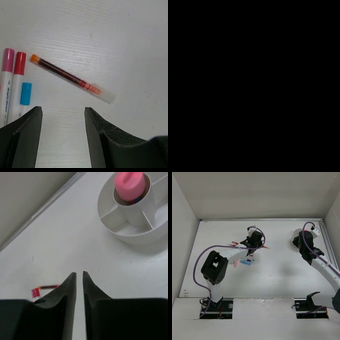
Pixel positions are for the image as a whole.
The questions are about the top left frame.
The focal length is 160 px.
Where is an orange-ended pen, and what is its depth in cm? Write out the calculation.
Position in the image: (71, 78)
Endpoints: (30, 58), (114, 99)
Span in the image = sqrt((114 - 30)^2 + (99 - 58)^2) = 93 px
Actual span ≈ 14.4 cm
Distance from the camera = focal length * actual span / span in the image = 160 * 14.4 / 93 = 24.8 cm
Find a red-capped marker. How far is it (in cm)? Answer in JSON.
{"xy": [17, 86], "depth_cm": 20.6}
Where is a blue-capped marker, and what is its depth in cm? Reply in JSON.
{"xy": [25, 96], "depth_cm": 21.0}
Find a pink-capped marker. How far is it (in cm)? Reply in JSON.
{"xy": [5, 90], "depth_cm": 20.2}
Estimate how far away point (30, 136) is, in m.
0.106
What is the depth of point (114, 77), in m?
0.255
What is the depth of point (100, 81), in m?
0.248
